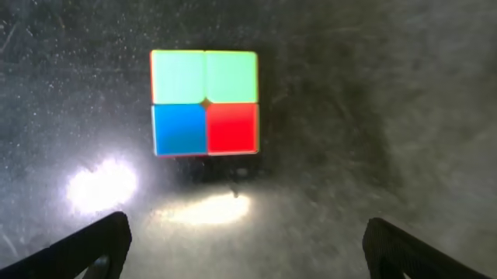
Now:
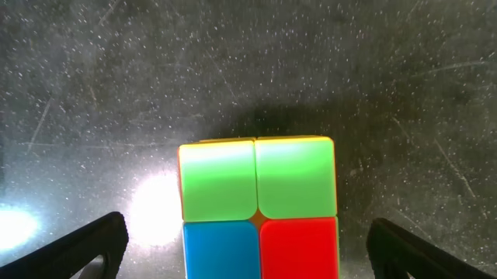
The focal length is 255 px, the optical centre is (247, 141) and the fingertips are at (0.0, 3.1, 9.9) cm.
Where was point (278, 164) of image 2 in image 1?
[220, 67]
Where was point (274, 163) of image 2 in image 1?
[217, 67]
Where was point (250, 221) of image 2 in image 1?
[200, 104]
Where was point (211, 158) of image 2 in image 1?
[174, 60]
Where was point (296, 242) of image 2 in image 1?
[230, 119]
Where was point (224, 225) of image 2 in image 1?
[182, 106]
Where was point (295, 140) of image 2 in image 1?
[232, 52]
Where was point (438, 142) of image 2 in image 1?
[330, 82]
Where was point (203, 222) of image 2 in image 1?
[167, 104]
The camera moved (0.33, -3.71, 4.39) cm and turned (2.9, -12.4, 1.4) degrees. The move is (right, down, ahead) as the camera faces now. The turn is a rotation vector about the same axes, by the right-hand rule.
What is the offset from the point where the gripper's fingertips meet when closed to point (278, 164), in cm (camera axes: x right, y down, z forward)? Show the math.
In image 1: (220, 67)
Lens distortion: small
Without the rotation = (220, 67) rotated by (-2.9, 12.4, -1.4) degrees = (274, 81)
Parallax in y = 81 - 164 = -83 px
Pixels from centre = 81 - 141 = -60 px
Depth = (focal length * move down - pixels from centre * move ahead) / parallax = (255 * (-3.71) - (-60) * 4.39) / (-83) = (-946.05 - (-263.4)) / (-83) = -682.65 / (-83) = 8.2 cm
Right of the camera = (x - centre x) * depth / focal length = (278 - 247) * 8.2 / 255 = 1.0 cm
Down from the camera = (y - centre y) * depth / focal length = (164 - 141) * 8.2 / 255 = 0.7 cm
From the fingertips = (right, down, depth) - fingertips = (1.0, 0.7, 8.2) - (0.0, 3.1, 9.9) = (1.0, -2.4, -1.7) cm
If I closed now, would that point be between the fingertips? no
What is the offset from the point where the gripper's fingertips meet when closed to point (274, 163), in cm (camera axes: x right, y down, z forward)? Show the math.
In image 1: (217, 67)
Lens distortion: small
Without the rotation = (217, 67) rotated by (-2.9, 12.4, -1.4) degrees = (271, 81)
Parallax in y = 81 - 163 = -82 px
Pixels from centre = 81 - 141 = -60 px
Depth = (focal length * move down - pixels from centre * move ahead) / parallax = (255 * (-3.71) - (-60) * 4.39) / (-82) = (-946.05 - (-263.4)) / (-82) = -682.65 / (-82) = 8.3 cm
Right of the camera = (x - centre x) * depth / focal length = (274 - 247) * 8.3 / 255 = 0.9 cm
Down from the camera = (y - centre y) * depth / focal length = (163 - 141) * 8.3 / 255 = 0.7 cm
From the fingertips = (right, down, depth) - fingertips = (0.9, 0.7, 8.3) - (0.0, 3.1, 9.9) = (0.9, -2.4, -1.6) cm
If I closed now, would that point be between the fingertips? no
